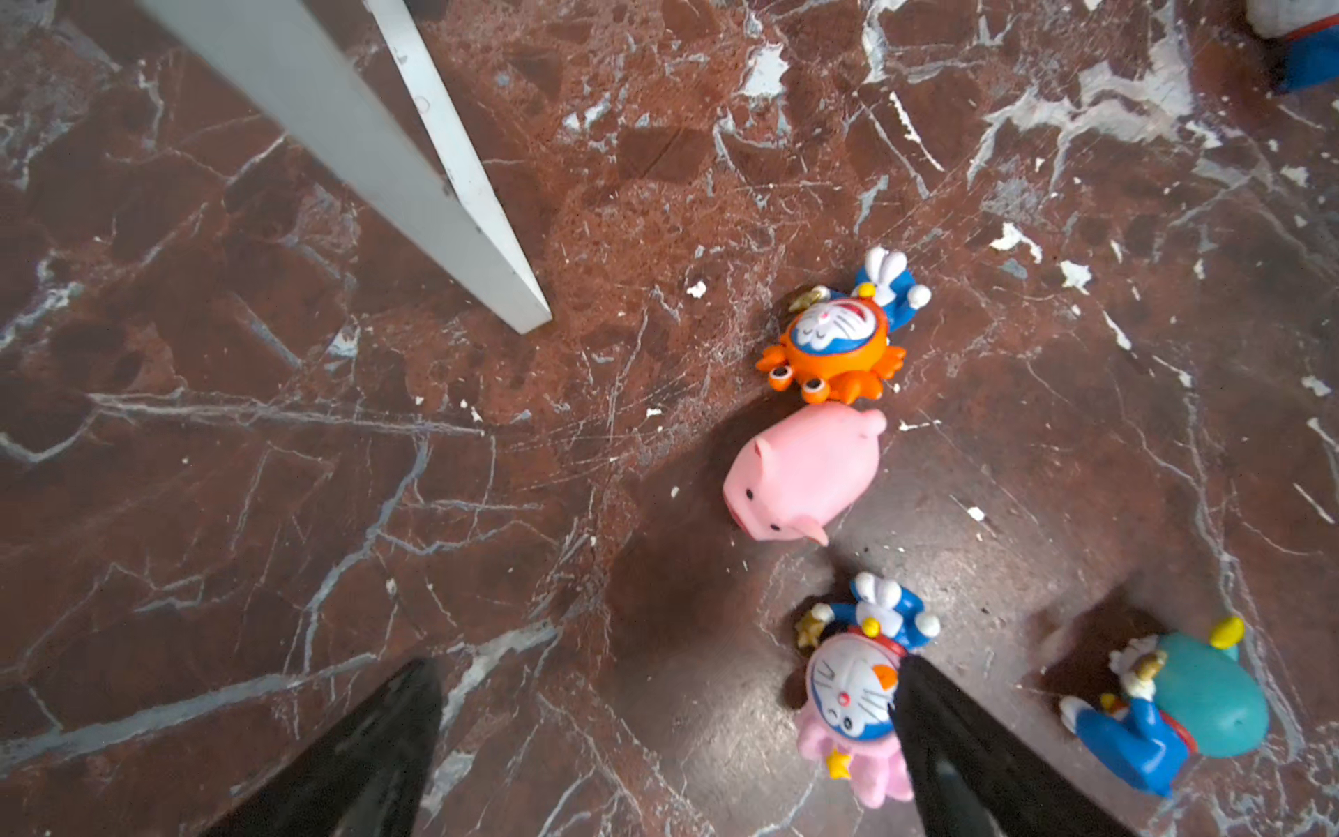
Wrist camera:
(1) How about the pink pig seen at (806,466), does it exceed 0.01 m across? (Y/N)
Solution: Y
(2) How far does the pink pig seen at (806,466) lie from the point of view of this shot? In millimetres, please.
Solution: 130 mm
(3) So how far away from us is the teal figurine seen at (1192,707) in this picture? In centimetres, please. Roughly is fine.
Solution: 12 cm
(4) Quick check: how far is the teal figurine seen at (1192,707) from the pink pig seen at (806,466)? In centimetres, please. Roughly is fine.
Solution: 12 cm
